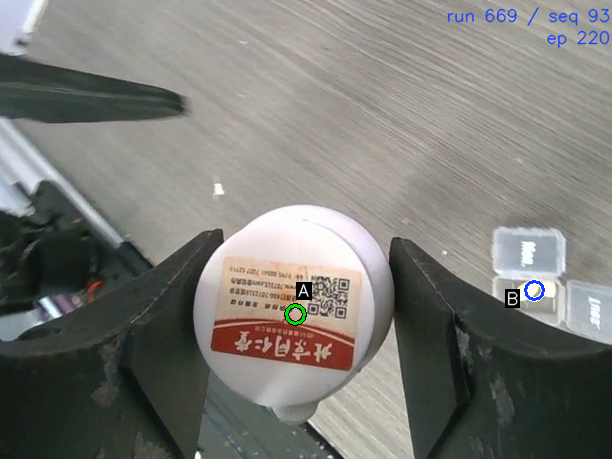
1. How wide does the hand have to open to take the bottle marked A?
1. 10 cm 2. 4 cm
2. 4 cm
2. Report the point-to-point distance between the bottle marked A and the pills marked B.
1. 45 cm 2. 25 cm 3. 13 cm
2. 25 cm
